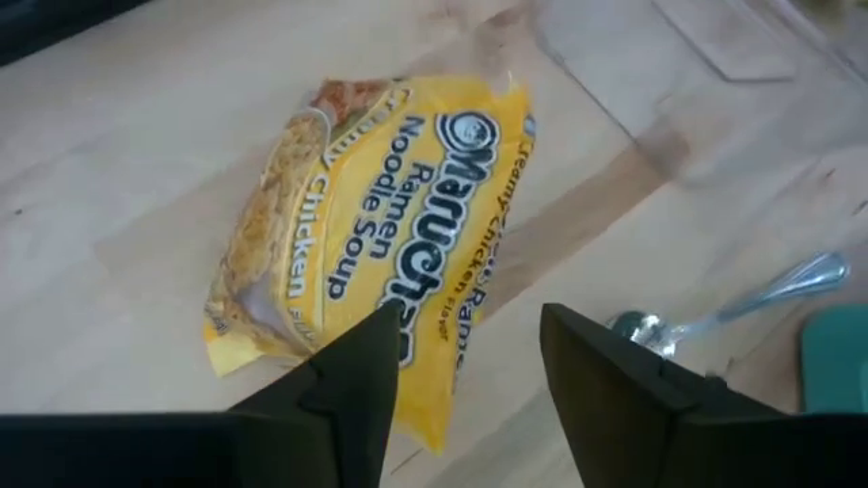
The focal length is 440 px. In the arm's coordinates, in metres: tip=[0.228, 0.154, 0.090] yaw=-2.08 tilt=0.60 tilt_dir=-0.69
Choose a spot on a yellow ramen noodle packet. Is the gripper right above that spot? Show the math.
Yellow ramen noodle packet: at (369, 229)
Where the gripper would land: (457, 331)
Gap right in the image: about -0.028 m
Gap up in the image: about 0.032 m
Image right, in the arm's axes = (cos(yaw), sin(yaw)) = (cos(-2.08), sin(-2.08)) = (-0.487, -0.873)
Image up, in the arm's axes = (-sin(yaw), cos(yaw)) = (0.873, -0.487)
Move = gap right * image right + gap up * image up = -0.028 * (-0.487, -0.873) + 0.032 * (0.873, -0.487) = (0.042, 0.009) m
Goal = tip + move = (0.228, 0.154) + (0.042, 0.009) = (0.270, 0.163) m
Length of the move = sqrt(0.042^2 + 0.009^2) = 0.043 m
Lined up (within 0.02 m)? 0.043 >= 0.02, so no
